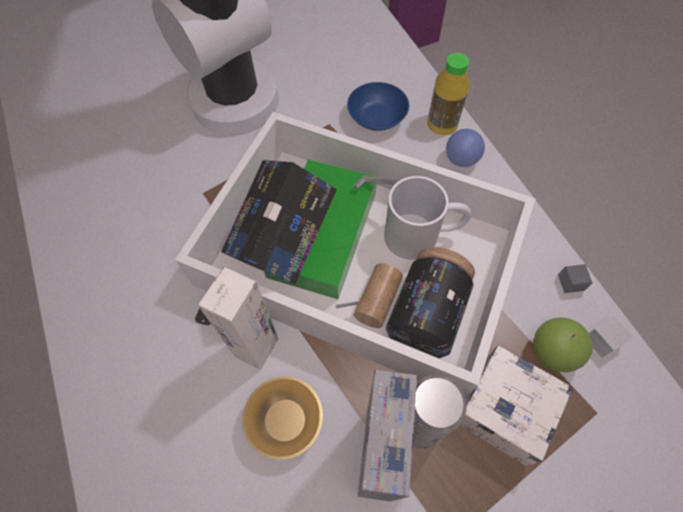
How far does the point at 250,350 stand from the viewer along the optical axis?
54.2 cm

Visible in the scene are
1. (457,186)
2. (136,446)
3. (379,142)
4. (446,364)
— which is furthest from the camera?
(379,142)

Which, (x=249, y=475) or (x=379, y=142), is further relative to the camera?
(x=379, y=142)

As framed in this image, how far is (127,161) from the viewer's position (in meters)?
0.765

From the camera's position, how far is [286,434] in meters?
0.573

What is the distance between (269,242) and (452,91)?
362 millimetres

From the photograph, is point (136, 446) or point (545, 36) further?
point (545, 36)

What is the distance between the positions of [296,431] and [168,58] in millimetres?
677

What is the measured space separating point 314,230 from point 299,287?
4.21 inches

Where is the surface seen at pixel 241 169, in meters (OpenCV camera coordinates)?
(-0.135, -0.116, 0.660)

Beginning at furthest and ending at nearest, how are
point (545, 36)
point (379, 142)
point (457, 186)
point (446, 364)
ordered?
point (545, 36)
point (379, 142)
point (457, 186)
point (446, 364)

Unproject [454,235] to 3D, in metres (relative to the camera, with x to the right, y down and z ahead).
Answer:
(0.159, -0.029, 0.693)

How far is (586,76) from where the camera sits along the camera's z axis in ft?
6.244

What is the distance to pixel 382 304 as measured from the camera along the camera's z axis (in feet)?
1.991

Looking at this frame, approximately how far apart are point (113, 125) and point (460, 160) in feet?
1.823

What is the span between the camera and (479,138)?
0.712 meters

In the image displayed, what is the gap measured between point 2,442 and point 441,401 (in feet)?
4.445

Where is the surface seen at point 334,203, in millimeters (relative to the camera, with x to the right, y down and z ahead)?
(-10, -71, 667)

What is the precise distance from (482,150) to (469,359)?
30.9cm

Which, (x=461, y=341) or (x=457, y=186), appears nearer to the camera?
(x=461, y=341)

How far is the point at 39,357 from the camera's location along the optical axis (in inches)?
55.63

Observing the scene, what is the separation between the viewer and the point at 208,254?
655 millimetres

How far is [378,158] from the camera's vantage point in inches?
26.76
